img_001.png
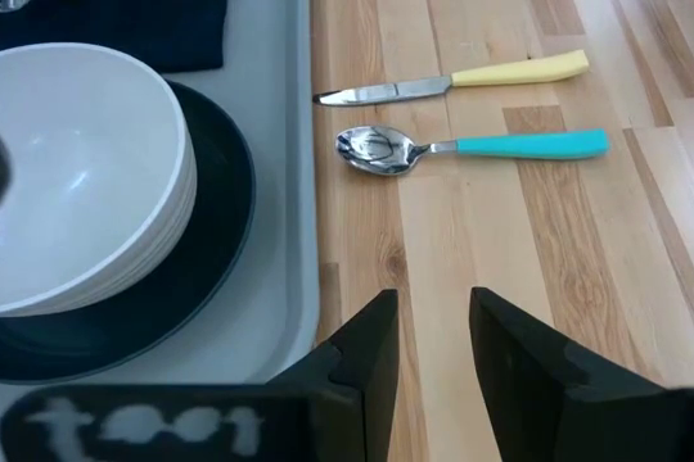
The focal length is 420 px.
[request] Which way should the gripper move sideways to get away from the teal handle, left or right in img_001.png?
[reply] left
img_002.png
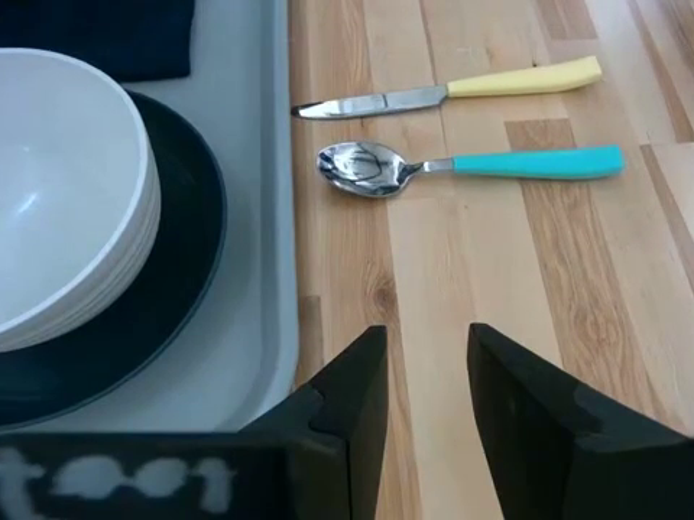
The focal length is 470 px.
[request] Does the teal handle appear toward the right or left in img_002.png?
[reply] right
